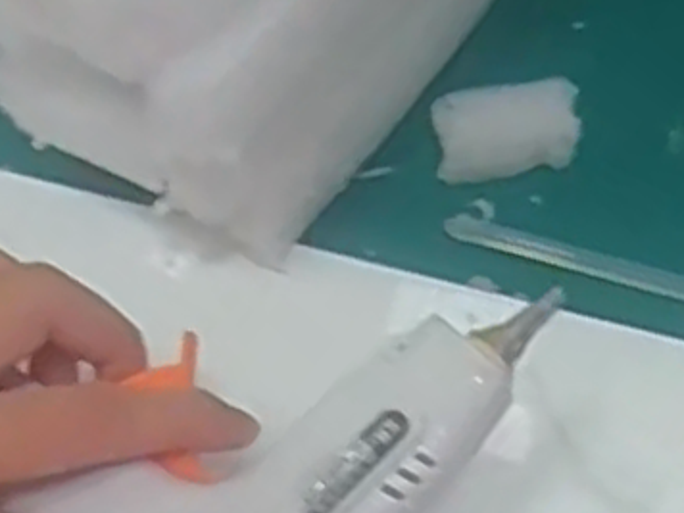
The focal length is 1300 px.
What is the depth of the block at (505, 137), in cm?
44.5
